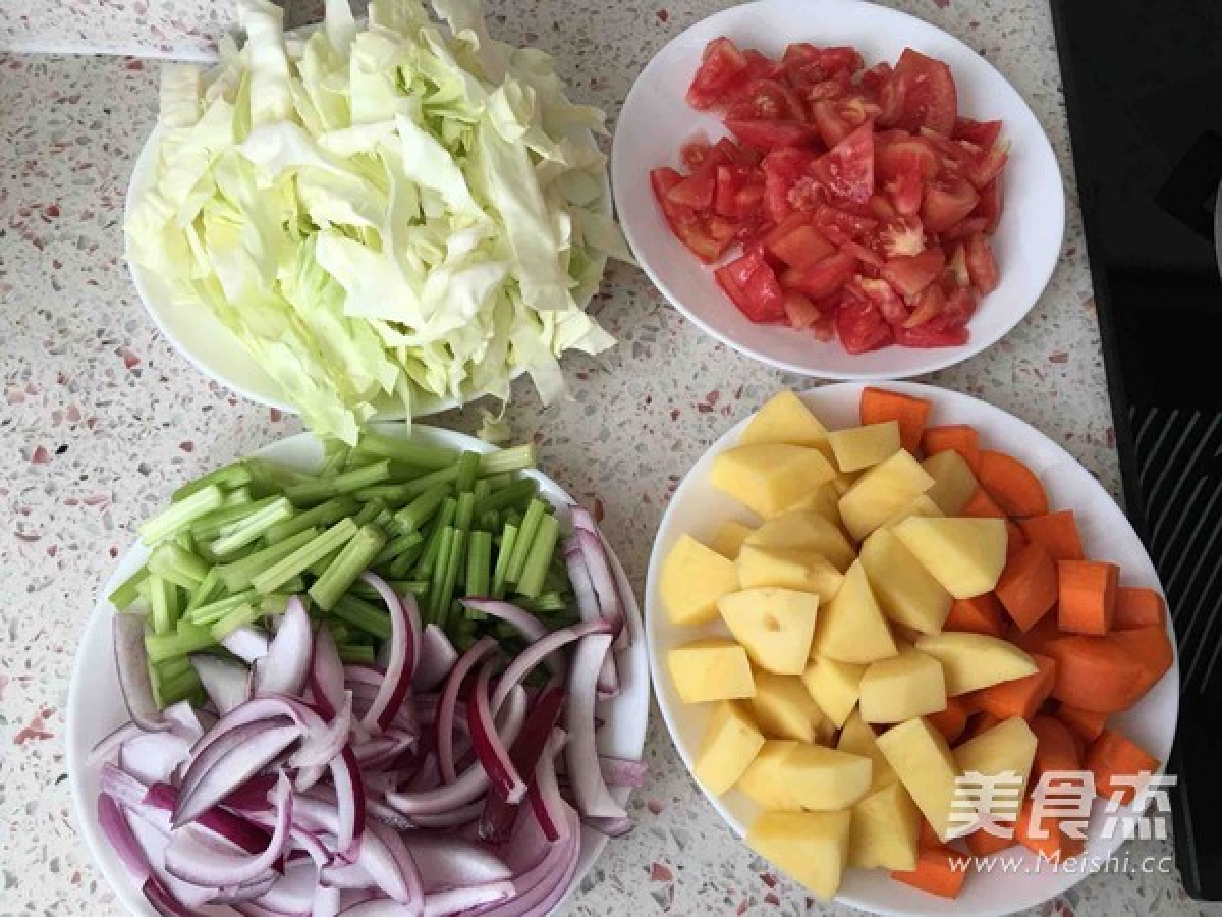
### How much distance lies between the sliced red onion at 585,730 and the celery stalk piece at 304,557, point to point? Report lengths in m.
0.112 metres

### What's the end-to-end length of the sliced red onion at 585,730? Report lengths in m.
0.061 metres

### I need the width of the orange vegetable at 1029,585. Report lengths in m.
0.020 metres

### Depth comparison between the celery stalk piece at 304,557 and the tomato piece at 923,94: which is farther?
the tomato piece

